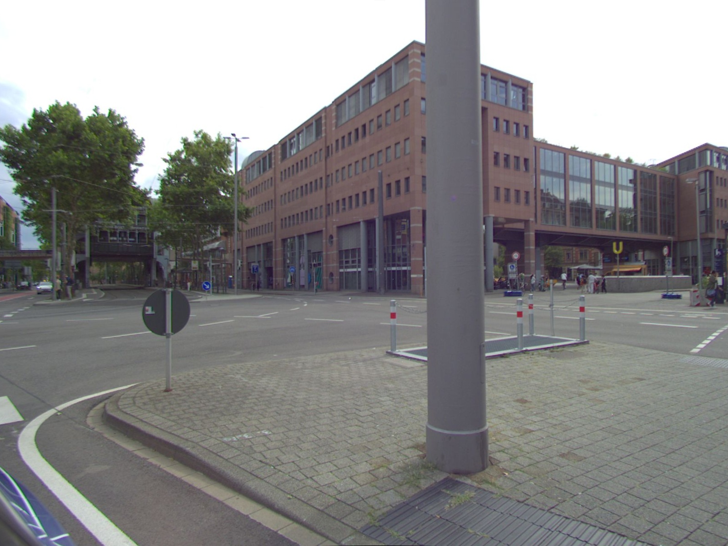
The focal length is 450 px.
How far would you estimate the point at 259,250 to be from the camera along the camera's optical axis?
2807 inches

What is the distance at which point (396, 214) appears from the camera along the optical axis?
39897 millimetres

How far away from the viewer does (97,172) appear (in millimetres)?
38594

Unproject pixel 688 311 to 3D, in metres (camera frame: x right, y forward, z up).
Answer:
(11.35, 15.41, -1.31)

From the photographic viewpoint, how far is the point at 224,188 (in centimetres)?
5298

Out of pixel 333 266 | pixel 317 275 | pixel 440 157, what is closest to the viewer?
pixel 440 157

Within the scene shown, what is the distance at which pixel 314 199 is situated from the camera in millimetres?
53004

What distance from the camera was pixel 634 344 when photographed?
905 cm

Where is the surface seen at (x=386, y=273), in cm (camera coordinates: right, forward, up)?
(218, 4239, -6)

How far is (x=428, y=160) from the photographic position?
3.47m

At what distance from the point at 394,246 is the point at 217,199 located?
2041 cm

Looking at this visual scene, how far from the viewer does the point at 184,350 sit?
10.1 m

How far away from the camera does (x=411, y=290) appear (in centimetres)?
4072

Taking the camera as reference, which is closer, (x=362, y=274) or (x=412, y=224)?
(x=412, y=224)

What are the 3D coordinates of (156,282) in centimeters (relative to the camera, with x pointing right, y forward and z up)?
(-3233, 7242, -150)

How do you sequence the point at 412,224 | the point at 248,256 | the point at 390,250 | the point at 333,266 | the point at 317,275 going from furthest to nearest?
the point at 248,256 → the point at 317,275 → the point at 333,266 → the point at 390,250 → the point at 412,224

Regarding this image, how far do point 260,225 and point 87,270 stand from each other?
27839mm

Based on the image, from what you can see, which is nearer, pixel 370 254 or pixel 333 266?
pixel 370 254

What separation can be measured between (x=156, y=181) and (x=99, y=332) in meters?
41.5

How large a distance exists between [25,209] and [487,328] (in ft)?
222

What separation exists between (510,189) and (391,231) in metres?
12.0

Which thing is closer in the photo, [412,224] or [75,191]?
[412,224]

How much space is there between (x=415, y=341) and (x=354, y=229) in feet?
116
